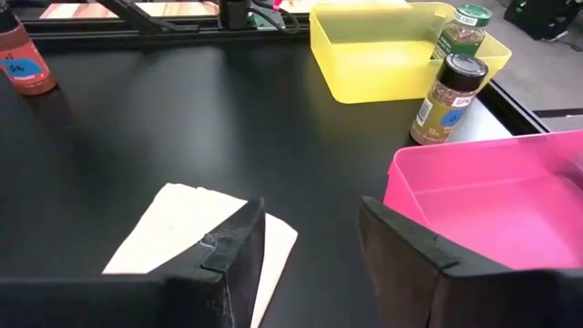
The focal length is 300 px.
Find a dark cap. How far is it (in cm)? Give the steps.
Pixel: (462, 73)
Endpoints: (442, 62), (481, 82)
Size in pixels = sqrt((481 - 442)**2 + (82 - 62)**2) = 44 px
Physical size ~ 4.2 cm
Depth = focal length * physical size / size in pixels = 300 * 4.2 / 44 = 28.6 cm
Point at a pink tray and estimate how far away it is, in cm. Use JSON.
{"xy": [490, 191], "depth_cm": 32.6}
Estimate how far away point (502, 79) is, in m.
2.012
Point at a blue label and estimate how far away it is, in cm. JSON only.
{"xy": [450, 118], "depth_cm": 33.2}
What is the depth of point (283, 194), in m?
0.311
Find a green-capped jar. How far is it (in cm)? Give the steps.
Pixel: (462, 35)
Endpoints: (444, 26), (480, 43)
Size in pixels = sqrt((480 - 444)**2 + (43 - 26)**2) = 40 px
Physical size ~ 5.3 cm
Depth = focal length * physical size / size in pixels = 300 * 5.3 / 40 = 39.8 cm
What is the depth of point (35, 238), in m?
0.262
